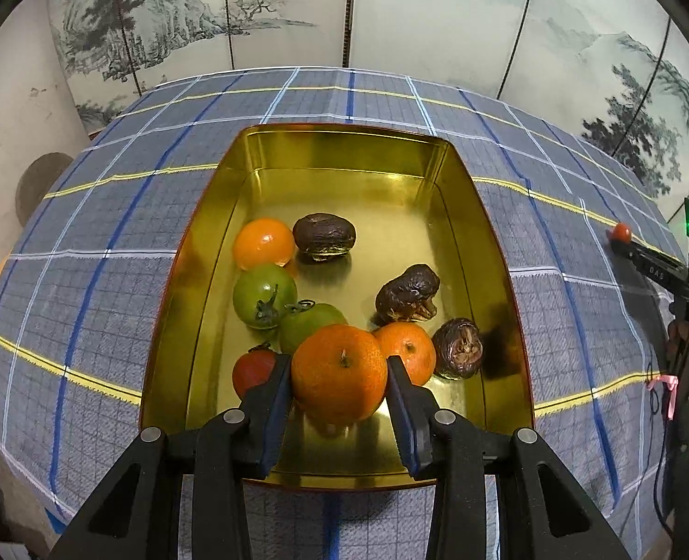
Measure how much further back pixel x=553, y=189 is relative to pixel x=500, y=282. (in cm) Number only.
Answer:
13.5
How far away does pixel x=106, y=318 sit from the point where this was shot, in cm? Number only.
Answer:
15.5
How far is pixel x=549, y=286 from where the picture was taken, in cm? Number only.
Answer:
19.7
